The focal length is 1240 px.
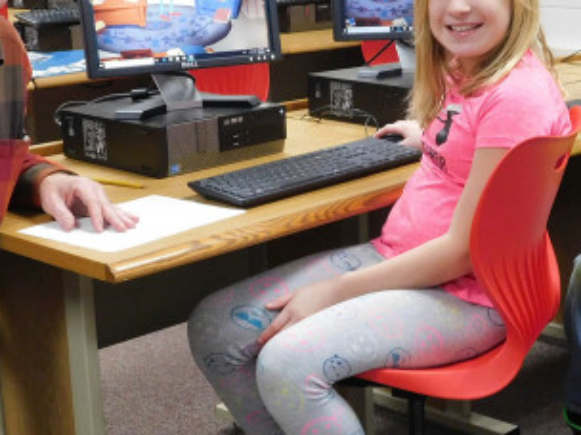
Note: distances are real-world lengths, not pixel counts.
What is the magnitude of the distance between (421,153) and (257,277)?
1.30ft

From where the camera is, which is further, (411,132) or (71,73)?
(71,73)

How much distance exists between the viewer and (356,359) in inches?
70.5

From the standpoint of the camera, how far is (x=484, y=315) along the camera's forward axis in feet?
6.17

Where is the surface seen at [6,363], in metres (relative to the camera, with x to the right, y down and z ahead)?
(-0.48, 0.25, 2.14)

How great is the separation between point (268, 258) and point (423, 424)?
29.2 inches

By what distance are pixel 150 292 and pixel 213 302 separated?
0.55 metres

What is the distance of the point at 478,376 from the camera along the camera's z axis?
5.93 ft

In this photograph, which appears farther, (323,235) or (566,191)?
(566,191)

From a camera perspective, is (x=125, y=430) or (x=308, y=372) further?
(x=125, y=430)

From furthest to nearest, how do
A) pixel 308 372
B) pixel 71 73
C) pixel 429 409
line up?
pixel 71 73 → pixel 429 409 → pixel 308 372

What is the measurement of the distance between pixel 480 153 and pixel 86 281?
64 centimetres

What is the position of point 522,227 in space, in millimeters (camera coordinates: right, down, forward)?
(337, 15, 1791)

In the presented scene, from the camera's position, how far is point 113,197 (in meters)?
2.09

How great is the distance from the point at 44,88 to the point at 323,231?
4.03ft

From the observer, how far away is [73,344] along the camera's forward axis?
78.1 inches

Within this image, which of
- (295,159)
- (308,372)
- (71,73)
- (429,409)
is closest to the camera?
(308,372)

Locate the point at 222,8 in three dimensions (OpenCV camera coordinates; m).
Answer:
(-0.13, -0.41, 2.43)

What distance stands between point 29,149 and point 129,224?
0.45 meters

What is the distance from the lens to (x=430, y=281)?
188 cm

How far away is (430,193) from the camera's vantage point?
1.97 metres

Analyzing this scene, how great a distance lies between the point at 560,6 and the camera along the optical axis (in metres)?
4.35

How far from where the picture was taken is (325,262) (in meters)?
2.09
